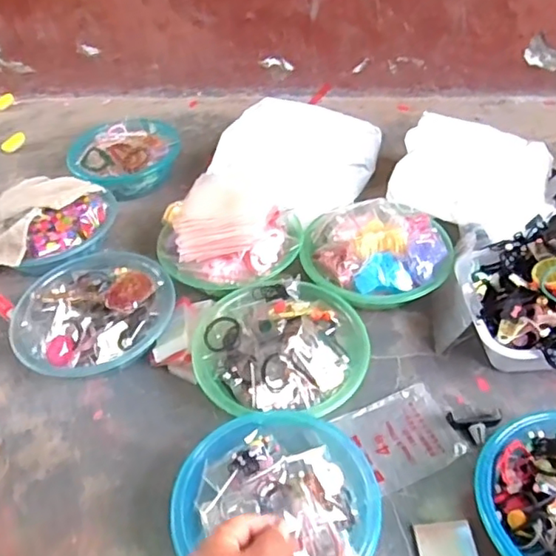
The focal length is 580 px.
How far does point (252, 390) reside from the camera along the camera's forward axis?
758mm

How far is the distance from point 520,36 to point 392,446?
3.493ft

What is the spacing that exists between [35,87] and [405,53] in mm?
974

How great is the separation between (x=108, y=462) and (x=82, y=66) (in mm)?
1118

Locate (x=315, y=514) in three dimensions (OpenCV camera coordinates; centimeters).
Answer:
(4.1, 25.8, 62.5)

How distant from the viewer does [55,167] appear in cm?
130.0

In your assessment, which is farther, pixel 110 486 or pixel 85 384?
pixel 85 384

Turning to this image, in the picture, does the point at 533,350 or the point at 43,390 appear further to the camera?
the point at 43,390

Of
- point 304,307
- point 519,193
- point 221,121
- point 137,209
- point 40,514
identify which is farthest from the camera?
point 221,121

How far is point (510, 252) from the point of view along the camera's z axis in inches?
32.94

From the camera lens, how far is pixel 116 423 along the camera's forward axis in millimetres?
801

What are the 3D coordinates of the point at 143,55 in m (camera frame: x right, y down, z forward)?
(-0.339, -0.564, 1.454)

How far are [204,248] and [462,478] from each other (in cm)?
47.9

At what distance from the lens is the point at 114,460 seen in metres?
0.762

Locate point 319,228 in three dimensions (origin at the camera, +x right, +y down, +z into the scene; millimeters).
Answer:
(71, -85, 976)

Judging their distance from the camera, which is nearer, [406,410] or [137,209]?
[406,410]

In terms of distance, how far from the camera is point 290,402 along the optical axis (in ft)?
2.433

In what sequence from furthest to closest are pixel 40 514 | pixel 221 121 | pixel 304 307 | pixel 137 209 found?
pixel 221 121, pixel 137 209, pixel 304 307, pixel 40 514

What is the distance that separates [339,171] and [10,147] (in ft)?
2.585

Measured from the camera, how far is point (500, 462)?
0.661 metres

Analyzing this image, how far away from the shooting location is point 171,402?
0.814 m

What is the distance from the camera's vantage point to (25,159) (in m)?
1.345

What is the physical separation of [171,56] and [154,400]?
38.32 inches
